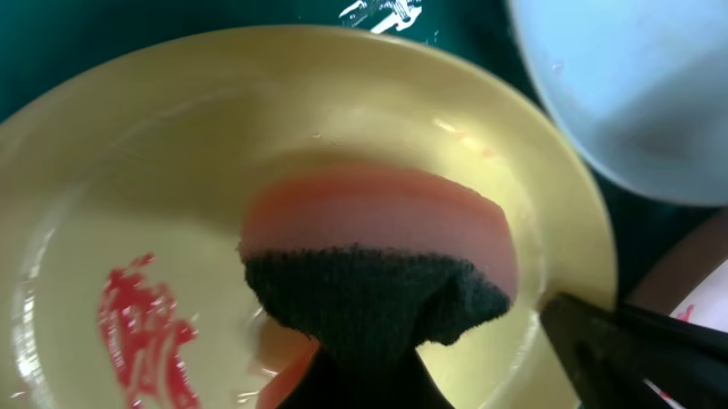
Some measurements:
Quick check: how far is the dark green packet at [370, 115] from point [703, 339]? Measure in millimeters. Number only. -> not in frame
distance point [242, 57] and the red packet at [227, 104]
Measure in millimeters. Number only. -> not in this picture
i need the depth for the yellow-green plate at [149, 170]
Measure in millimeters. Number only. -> 90
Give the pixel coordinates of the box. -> can't see any box
